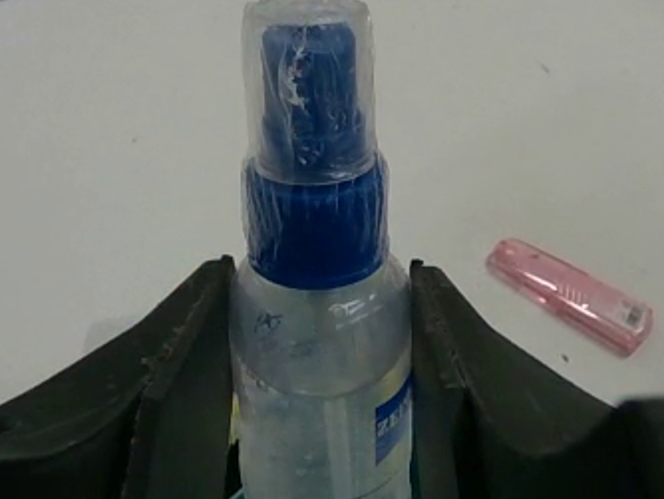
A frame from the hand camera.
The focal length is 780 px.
Report the point-to-point distance between the spot at pixel [404, 249] and the spot at pixel [94, 370]. Answer in inches. Leave out the unit.
Answer:
12
Report the point-to-point distance between the spot at pixel [633, 66] and the spot at pixel [60, 237]. Answer in inches. Leave out the unit.
Answer:
15
Report the point-to-point distance between the spot at pixel [307, 458] and the spot at pixel [623, 175]. Answer in inches. Leave out the unit.
Answer:
14
